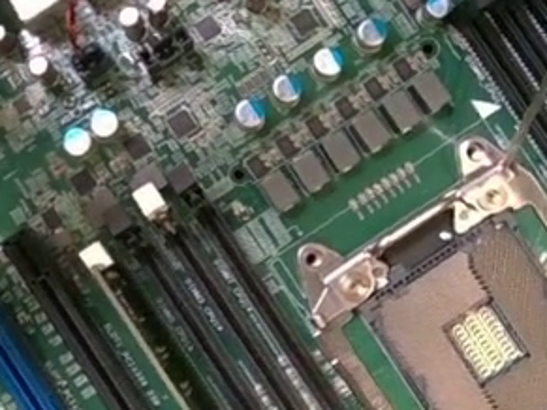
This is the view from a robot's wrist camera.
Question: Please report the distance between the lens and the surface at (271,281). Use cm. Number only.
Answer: 21.6

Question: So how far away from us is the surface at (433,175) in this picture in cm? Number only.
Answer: 22.0

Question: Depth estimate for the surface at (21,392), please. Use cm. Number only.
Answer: 19.8

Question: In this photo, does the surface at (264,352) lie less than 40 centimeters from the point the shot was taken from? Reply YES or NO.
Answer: YES.

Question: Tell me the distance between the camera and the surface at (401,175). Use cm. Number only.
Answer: 21.9

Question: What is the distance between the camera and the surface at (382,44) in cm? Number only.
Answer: 21.5

